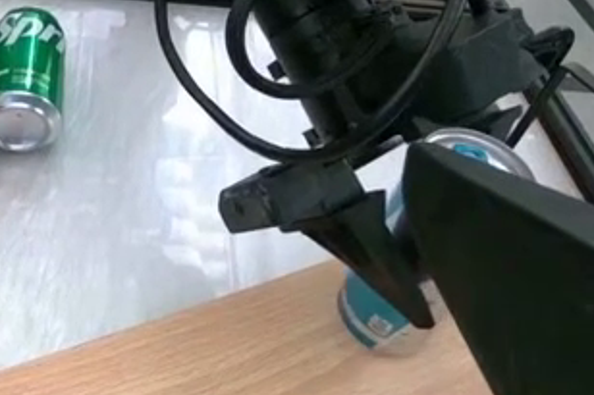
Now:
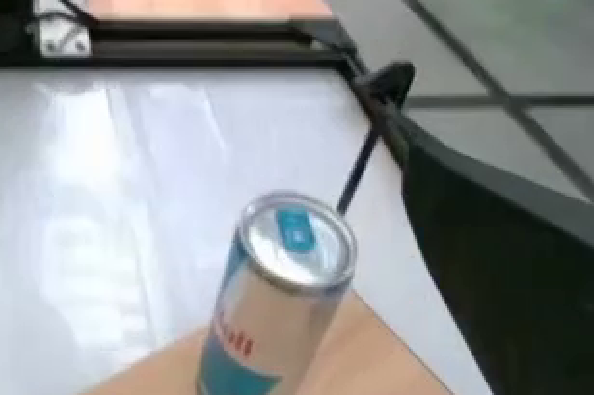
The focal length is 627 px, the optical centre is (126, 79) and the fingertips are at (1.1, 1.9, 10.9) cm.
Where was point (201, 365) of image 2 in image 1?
[344, 287]
